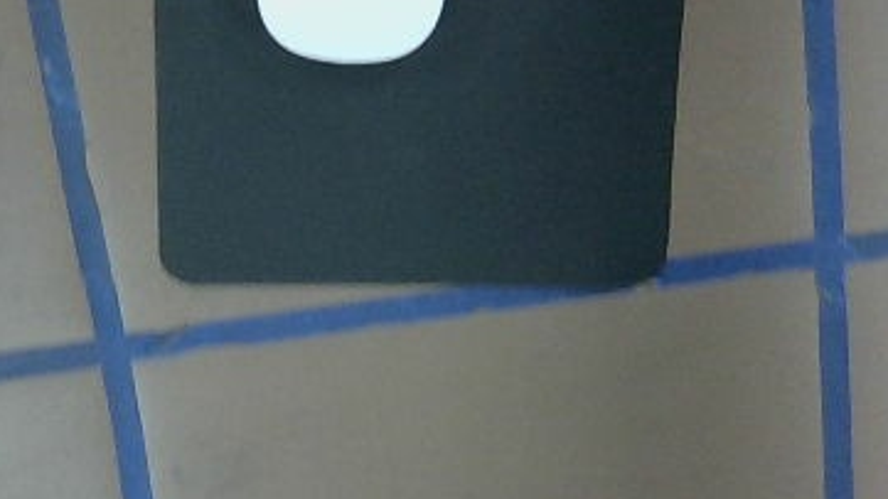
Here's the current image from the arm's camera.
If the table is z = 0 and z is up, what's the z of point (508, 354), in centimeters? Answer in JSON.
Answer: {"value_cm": 0.0}
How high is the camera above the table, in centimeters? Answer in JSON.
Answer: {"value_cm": 36.4}
